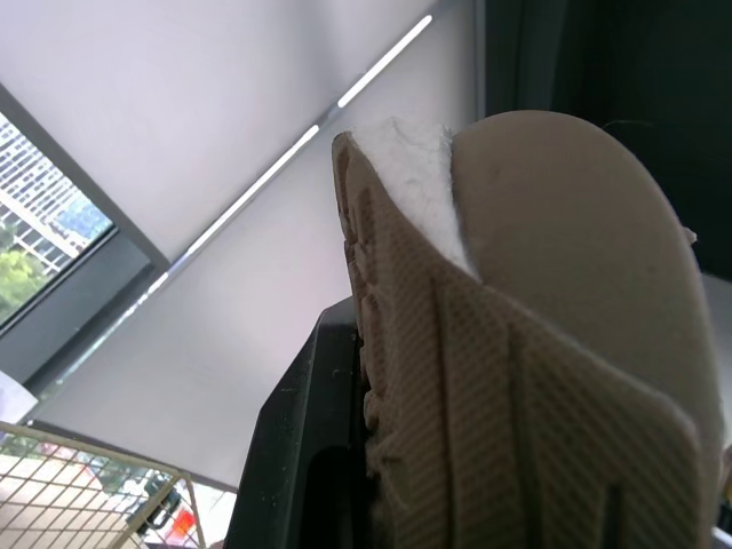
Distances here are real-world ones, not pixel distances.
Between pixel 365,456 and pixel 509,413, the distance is 22 mm.
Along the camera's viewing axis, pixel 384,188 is 64 mm out.
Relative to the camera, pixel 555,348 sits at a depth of 54 mm.
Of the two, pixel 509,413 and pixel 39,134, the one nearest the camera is pixel 509,413.
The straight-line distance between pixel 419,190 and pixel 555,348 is 28 mm.
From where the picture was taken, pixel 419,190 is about 65 mm away.
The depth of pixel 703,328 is 60 mm.
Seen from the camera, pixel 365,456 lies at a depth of 63 mm.
